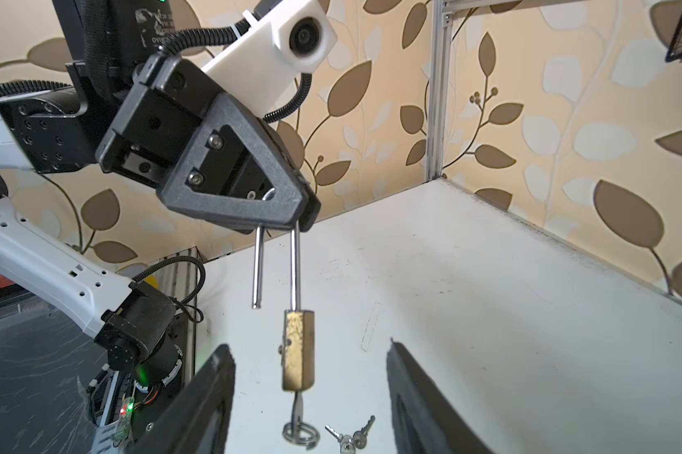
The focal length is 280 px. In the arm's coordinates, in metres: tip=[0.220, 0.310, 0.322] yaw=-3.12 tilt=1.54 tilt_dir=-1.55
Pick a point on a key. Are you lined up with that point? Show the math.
Key: pixel (360, 436)
Where the gripper would land if lowered straight down: (310, 372)
Gap right in the picture: about 0.019 m
Gap up in the picture: about 0.108 m (as if seen from straight overhead; perspective puts the point's pixel below the landing spot)
Picture right, in the arm's axes = (cos(yaw), sin(yaw)) = (cos(-3.12), sin(-3.12)) = (-1.000, -0.022)
Picture up, in the arm's axes = (-sin(yaw), cos(yaw)) = (0.022, -1.000)
Move = gap right * picture right + gap up * picture up = 0.019 * (-1.000, -0.022) + 0.108 * (0.022, -1.000) = (-0.017, -0.108) m
New position = tip + move = (0.220, 0.310) + (-0.017, -0.108) = (0.203, 0.202) m
Distance to move = sqrt((-0.017)^2 + (-0.108)^2) = 0.109 m
Lined up (within 0.02 m)? 0.109 >= 0.02, so no
